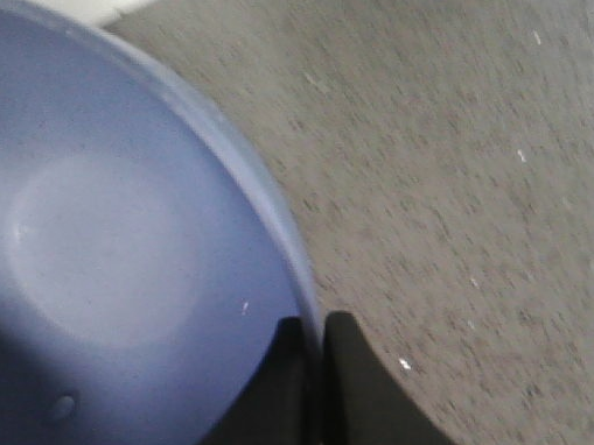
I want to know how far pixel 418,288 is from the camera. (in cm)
Its depth is about 33.1 centimetres.
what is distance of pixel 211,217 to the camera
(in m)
Maybe 0.151 metres.
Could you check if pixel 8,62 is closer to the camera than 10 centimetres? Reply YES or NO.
NO.
